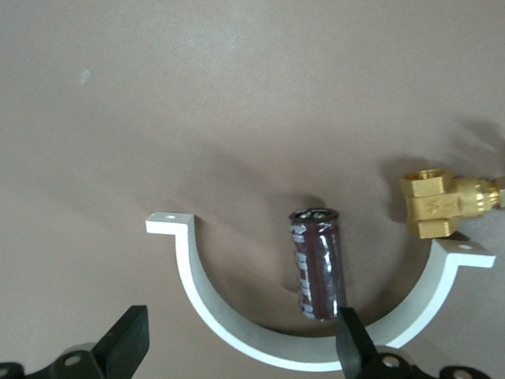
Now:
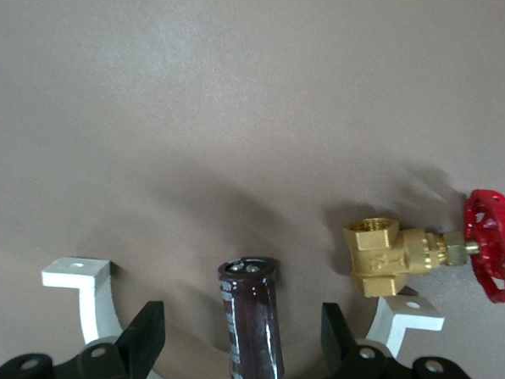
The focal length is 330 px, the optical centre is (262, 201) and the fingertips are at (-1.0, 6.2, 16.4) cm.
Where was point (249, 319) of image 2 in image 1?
[318, 257]
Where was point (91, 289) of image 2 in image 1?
[185, 235]
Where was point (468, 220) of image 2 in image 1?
out of view
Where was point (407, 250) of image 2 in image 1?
[461, 195]
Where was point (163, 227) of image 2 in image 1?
[239, 184]
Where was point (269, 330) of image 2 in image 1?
[334, 268]
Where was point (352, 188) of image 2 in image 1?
[406, 143]
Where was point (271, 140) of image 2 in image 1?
[332, 102]
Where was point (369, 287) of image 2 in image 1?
[424, 229]
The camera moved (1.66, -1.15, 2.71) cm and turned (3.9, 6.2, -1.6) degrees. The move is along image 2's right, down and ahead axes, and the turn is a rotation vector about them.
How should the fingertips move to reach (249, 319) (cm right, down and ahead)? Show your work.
In image 1: (318, 257)
Lens distortion: small
Without the rotation = (318, 257) rotated by (-3.9, -6.2, 1.6) degrees = (280, 281)
Disparity in y = 281 - 319 = -38 px
Pixels from centre = 281 - 201 = 80 px
Depth = (focal length * move down - pixels from centre * move ahead) / disparity = (330 * (-1.15) - 80 * 2.71) / (-38) = (-379.5 - 216.8) / (-38) = -596.3 / (-38) = 15.7 cm
Right of the camera = (x - centre x) * depth / focal length = (249 - 262) * 15.7 / 330 = -0.6 cm
Down from the camera = (y - centre y) * depth / focal length = (319 - 201) * 15.7 / 330 = 5.6 cm
From the fingertips = (right, down, depth) - fingertips = (-0.6, 5.6, 15.7) - (-1.0, 6.2, 16.4) = (0.4, -0.6, -0.7) cm
Between the fingers? yes
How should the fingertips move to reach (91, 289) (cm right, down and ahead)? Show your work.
In image 1: (185, 235)
Lens distortion: small
Without the rotation = (185, 235) rotated by (-3.9, -6.2, 1.6) degrees = (144, 257)
Disparity in x = 144 - 91 = 53 px
Pixels from centre = 144 - 262 = -118 px
Depth = (focal length * move right - pixels from centre * move ahead) / disparity = (330 * 1.66 - (-118) * 2.71) / 53 = (547.8 - (-319.78)) / 53 = 867.58 / 53 = 16.4 cm
Right of the camera = (x - centre x) * depth / focal length = (91 - 262) * 16.4 / 330 = -8.5 cm
Down from the camera = (y - centre y) * depth / focal length = (289 - 201) * 16.4 / 330 = 4.4 cm
From the fingertips = (right, down, depth) - fingertips = (-8.5, 4.4, 16.4) - (-1.0, 6.2, 16.4) = (-7.5, -1.8, 0.0) cm
Between the fingers? no
